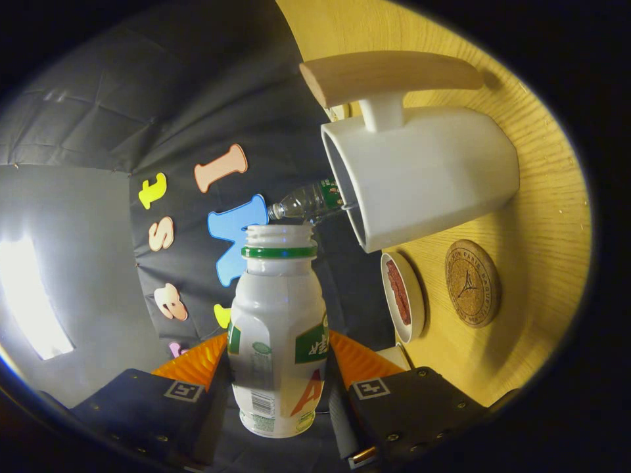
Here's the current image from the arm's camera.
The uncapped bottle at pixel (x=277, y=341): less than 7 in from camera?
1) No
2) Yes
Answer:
2)
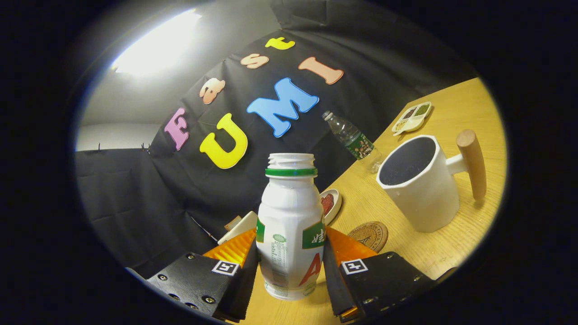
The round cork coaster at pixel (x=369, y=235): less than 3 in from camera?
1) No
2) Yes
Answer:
1)
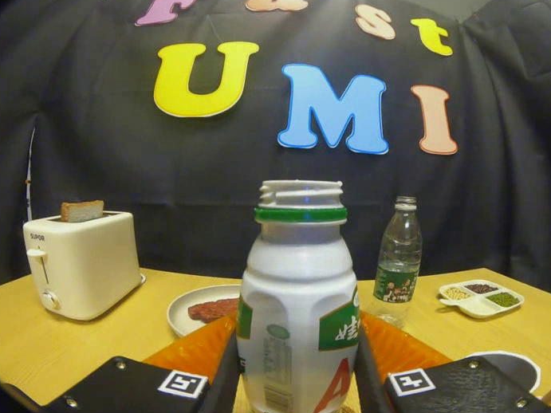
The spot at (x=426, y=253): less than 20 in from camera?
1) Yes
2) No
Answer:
2)
